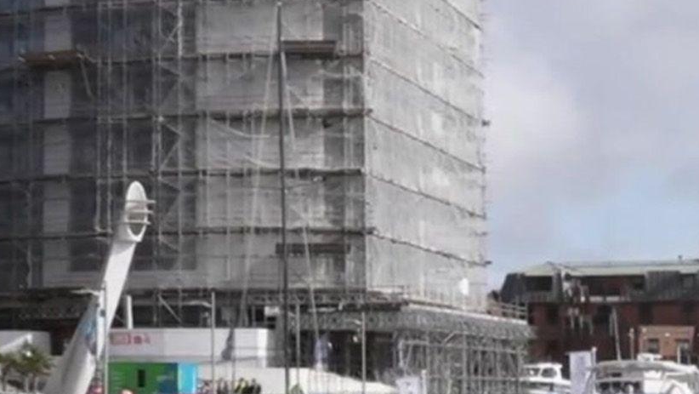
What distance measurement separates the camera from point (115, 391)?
66145 mm

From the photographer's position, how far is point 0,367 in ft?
231

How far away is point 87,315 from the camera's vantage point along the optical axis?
5363 centimetres

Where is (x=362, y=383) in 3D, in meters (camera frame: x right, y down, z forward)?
(0.55, 7.82, 76.75)

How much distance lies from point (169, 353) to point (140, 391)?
10136 millimetres

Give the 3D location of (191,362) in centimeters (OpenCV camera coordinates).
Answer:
(-681, 715, 7857)

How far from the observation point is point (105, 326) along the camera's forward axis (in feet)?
180

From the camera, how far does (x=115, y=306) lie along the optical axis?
57.3 metres

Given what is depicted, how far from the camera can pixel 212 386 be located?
68662mm

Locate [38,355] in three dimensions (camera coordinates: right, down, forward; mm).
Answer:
(-12075, 6143, 70605)

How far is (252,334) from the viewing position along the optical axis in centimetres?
7966

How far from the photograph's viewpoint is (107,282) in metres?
55.4

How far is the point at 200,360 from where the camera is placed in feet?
261
